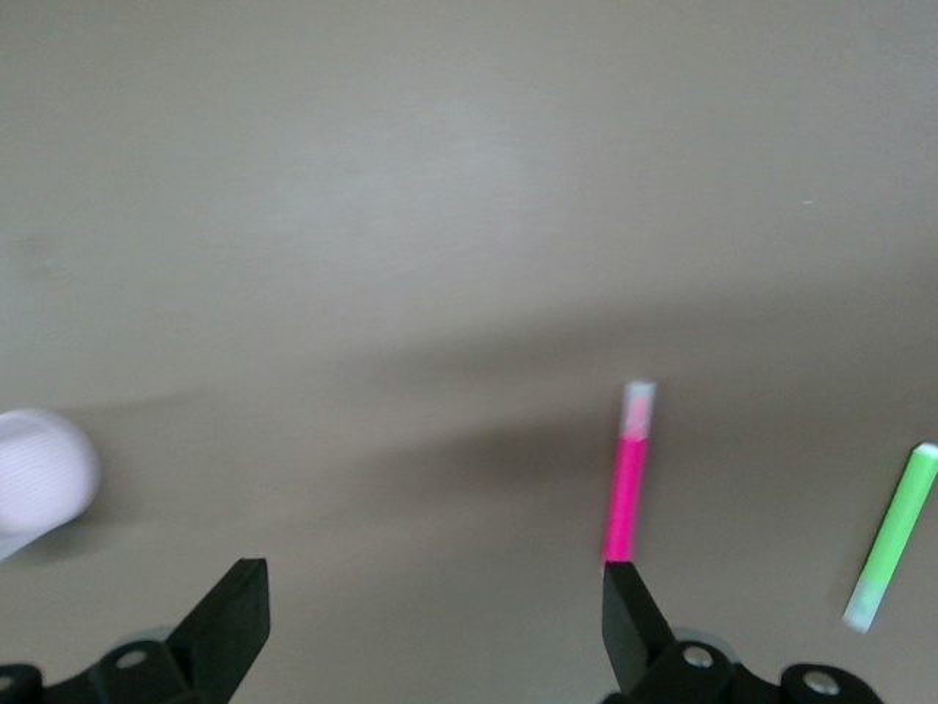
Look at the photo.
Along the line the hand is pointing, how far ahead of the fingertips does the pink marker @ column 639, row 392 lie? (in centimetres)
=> That'd be 19.4 centimetres.
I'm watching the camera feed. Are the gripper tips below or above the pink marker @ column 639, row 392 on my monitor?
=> The gripper tips appear below the pink marker @ column 639, row 392 in the 2D image.
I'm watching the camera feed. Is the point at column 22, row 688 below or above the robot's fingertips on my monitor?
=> In the shot, the point at column 22, row 688 is below the robot's fingertips.
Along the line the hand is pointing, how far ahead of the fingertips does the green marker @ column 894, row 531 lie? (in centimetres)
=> That'd be 20.5 centimetres.
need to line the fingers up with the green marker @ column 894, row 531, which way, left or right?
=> Right.
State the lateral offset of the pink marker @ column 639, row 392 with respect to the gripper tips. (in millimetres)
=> It comes to 114 millimetres right.
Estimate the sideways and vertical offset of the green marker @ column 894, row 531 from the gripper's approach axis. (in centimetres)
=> The gripper should go 29.0 centimetres right and 7.1 centimetres down.
